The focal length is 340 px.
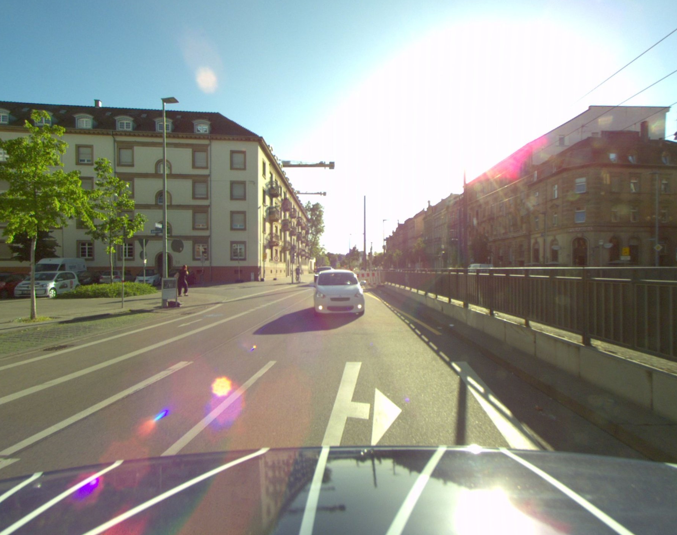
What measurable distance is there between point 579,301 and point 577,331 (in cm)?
38

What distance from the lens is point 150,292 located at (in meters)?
20.6

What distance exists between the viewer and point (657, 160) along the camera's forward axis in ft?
138

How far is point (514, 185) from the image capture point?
54.7 metres

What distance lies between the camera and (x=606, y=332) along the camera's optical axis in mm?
4021

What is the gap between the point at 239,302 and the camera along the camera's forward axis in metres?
17.4

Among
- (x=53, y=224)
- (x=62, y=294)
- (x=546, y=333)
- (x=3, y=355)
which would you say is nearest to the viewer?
(x=546, y=333)

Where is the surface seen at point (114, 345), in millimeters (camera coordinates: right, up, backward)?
(-5594, -1929, -8327)

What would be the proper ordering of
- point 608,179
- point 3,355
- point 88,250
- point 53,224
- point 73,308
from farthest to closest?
point 608,179 → point 88,250 → point 73,308 → point 53,224 → point 3,355

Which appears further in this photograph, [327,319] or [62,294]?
[62,294]

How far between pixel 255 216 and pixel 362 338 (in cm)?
3026

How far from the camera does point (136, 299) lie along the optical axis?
17.7 meters

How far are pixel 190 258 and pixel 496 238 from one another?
48.6 metres

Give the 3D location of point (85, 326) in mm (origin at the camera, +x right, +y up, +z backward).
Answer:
(-8045, -1861, -10595)

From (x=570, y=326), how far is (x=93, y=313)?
1456cm

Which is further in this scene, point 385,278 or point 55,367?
point 385,278

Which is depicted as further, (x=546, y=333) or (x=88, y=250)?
(x=88, y=250)

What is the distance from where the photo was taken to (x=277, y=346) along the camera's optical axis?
25.0 feet

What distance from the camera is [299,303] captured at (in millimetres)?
16168

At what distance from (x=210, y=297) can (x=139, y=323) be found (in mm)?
8433

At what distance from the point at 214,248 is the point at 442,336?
31.4m

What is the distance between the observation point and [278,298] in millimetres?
18884

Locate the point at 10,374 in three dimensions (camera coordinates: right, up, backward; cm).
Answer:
(-608, -196, -611)
